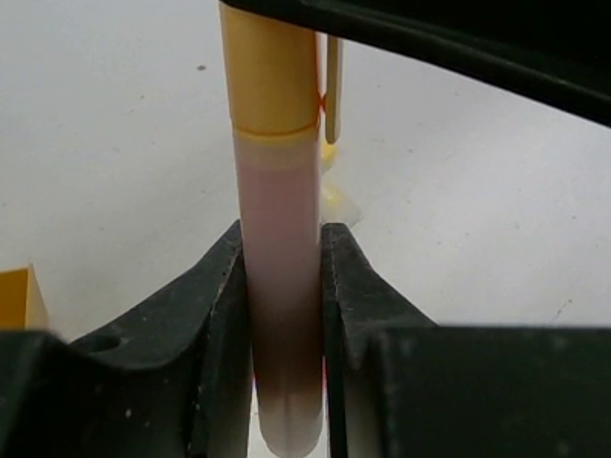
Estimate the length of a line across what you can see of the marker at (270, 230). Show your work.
True size ≈ 1.3 cm
Opposite edges: (243, 233), (319, 226)
Size in pixels = √((319 − 243)² + (233 − 226)²) = 76 px
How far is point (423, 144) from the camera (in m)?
0.479
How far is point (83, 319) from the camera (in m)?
0.356
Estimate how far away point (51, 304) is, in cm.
35.8
